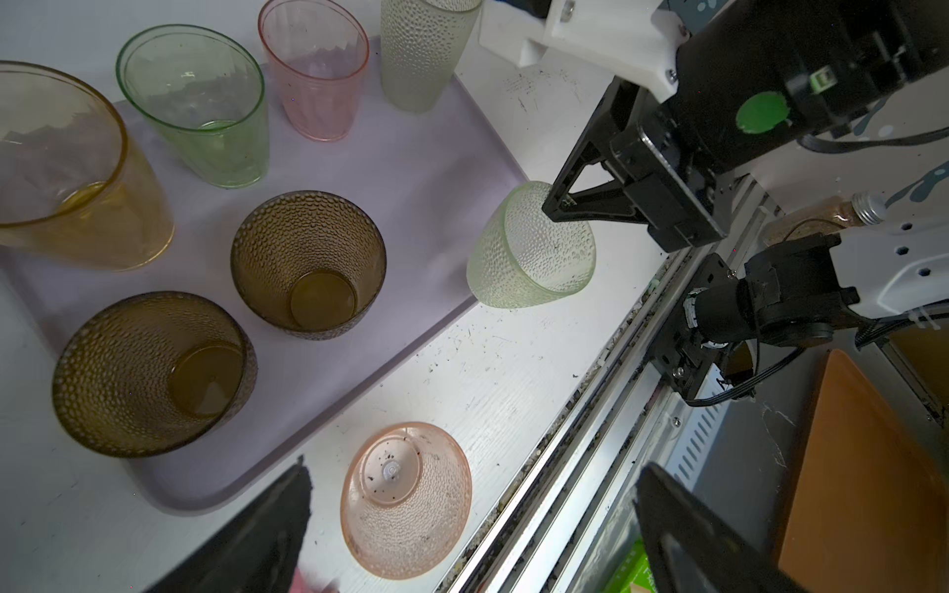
The side of the gripper that the tall frosted whitish tumbler @ column 426, row 27 is on is the left.
The side of the gripper that the pale green dimpled tumbler @ column 189, row 77 is on is the left.
The side of the gripper that the amber smooth tumbler @ column 84, row 206 is on is the left.
The side of the gripper that the pink dimpled plastic tumbler @ column 308, row 29 is on is the left.
In end-effector coordinates, the vertical delta from the gripper's pointing axis to the pale green dimpled tumbler @ column 189, row 77 is 10.6 centimetres up.
To point straight at the pink dimpled plastic tumbler @ column 308, row 29, the robot's hand shifts in its camera picture up.
